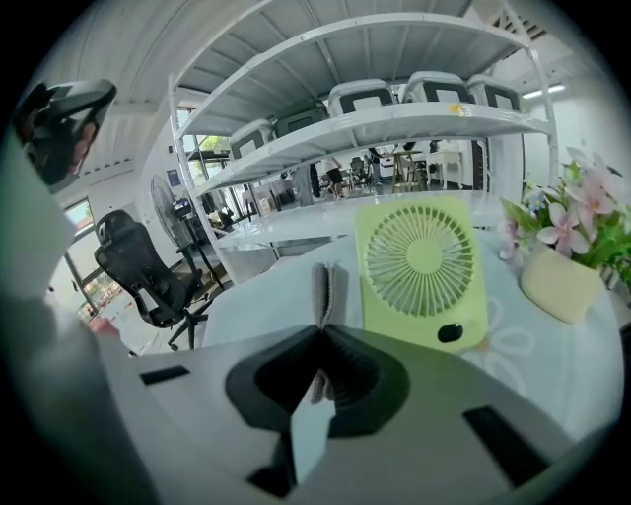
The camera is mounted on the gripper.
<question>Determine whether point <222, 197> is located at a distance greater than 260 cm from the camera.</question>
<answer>Yes.</answer>
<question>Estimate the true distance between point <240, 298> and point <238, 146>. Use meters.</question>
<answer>0.891 m.</answer>
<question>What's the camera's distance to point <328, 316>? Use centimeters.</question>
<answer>10.5 cm.</answer>
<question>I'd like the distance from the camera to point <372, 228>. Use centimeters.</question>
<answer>15.5 cm.</answer>
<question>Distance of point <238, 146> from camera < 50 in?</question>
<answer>Yes.</answer>
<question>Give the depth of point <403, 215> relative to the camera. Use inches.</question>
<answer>5.8 in.</answer>
